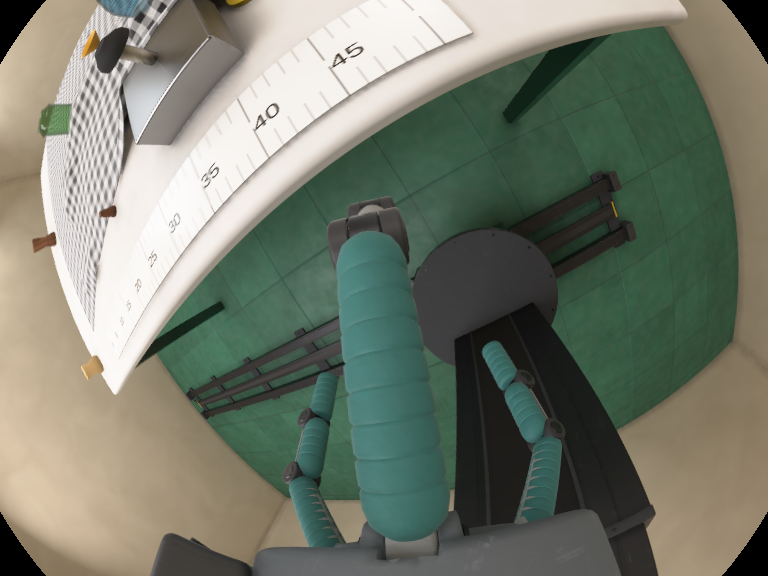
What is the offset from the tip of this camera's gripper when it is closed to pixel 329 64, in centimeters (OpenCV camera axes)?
(-5.4, -20.2, -1.7)

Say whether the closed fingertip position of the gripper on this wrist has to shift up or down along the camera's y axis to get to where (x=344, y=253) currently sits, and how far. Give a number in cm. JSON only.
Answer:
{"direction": "up", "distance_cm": 3.2}

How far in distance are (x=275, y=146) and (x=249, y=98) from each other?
0.203ft

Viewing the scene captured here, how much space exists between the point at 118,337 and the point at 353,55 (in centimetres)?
68.5

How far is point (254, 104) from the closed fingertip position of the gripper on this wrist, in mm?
225

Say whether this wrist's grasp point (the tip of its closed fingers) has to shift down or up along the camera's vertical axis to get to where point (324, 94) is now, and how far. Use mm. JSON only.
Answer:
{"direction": "up", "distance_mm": 176}

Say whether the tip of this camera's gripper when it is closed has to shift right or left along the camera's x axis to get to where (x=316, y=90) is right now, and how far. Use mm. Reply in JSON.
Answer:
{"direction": "left", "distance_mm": 65}

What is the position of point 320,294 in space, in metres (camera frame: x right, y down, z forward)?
(-0.262, 0.027, 1.086)

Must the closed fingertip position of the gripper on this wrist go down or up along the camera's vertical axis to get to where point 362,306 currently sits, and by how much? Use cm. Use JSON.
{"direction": "up", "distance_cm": 2.2}

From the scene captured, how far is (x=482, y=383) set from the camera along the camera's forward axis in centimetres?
51.3

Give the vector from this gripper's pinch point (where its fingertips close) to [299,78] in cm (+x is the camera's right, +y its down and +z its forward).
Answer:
(-8.0, -19.7, -0.9)

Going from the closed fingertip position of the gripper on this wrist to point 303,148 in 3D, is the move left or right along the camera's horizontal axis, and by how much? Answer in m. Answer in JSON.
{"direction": "left", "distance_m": 0.076}

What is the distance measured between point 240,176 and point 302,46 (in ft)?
0.426

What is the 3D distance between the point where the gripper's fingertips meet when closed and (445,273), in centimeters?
54.8

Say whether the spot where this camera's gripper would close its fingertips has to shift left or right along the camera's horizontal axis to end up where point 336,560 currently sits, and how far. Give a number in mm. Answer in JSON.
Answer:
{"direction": "left", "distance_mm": 19}

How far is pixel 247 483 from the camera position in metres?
1.754

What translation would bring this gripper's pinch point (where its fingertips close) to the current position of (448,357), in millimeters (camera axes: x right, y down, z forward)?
(185, 186, 605)

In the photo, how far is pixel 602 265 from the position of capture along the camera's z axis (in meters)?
0.798

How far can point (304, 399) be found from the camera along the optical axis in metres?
1.332

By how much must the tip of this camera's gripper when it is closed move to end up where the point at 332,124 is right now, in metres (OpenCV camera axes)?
(-0.051, -0.152, 0.005)
